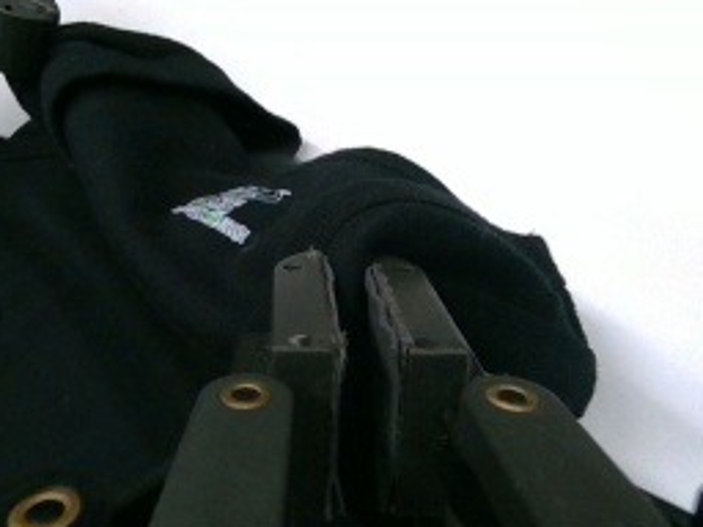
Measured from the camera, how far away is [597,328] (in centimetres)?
20.0

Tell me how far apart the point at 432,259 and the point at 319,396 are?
0.036 meters

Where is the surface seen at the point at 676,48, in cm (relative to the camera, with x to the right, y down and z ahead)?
(14.2, -9.6, 27.9)

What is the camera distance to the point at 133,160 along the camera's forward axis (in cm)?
17.4

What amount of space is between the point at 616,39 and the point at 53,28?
0.794 ft

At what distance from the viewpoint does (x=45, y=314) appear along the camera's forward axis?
0.731 feet

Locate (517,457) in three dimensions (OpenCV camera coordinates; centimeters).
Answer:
(1.6, 1.9, 6.0)

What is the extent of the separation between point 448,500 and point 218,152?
144 mm

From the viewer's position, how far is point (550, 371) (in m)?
0.119

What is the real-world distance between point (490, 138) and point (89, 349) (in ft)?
0.593

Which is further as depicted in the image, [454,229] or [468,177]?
[468,177]

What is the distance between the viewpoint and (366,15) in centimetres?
32.5

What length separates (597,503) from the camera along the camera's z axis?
0.054 m

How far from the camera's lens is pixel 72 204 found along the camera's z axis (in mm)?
246

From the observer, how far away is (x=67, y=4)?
379 mm

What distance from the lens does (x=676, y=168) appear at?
0.237 m

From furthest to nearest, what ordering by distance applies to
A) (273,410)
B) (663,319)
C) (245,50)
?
1. (245,50)
2. (663,319)
3. (273,410)

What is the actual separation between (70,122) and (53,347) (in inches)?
3.44

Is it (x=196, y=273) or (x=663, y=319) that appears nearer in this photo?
(x=196, y=273)

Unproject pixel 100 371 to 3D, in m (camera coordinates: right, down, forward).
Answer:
(-0.090, 0.039, 0.205)

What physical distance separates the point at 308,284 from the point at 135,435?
12.9 centimetres

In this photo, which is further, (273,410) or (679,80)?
(679,80)

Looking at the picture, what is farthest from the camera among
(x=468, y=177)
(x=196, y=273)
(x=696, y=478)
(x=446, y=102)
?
(x=446, y=102)
